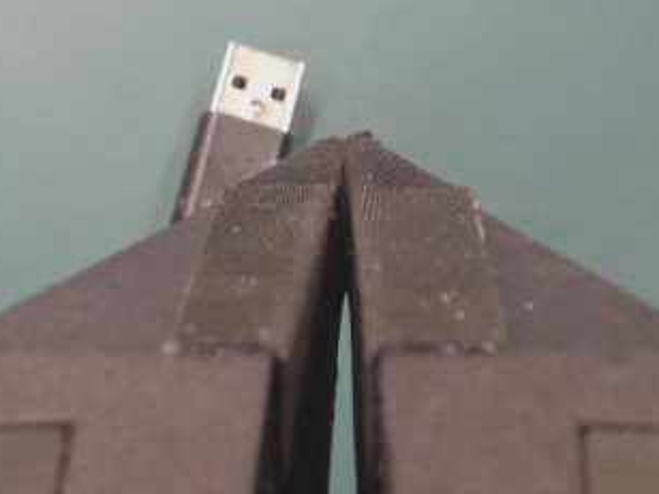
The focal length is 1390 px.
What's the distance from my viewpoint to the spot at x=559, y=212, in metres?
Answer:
Roughly 0.213 m from the viewpoint.
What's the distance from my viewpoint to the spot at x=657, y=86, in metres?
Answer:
Roughly 0.224 m from the viewpoint.
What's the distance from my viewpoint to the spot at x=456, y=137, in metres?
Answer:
Roughly 0.218 m from the viewpoint.
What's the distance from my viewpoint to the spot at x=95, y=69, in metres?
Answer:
Roughly 0.218 m from the viewpoint.
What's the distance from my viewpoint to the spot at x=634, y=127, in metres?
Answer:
Roughly 0.220 m from the viewpoint.
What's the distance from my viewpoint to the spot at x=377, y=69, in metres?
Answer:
Roughly 0.222 m from the viewpoint.
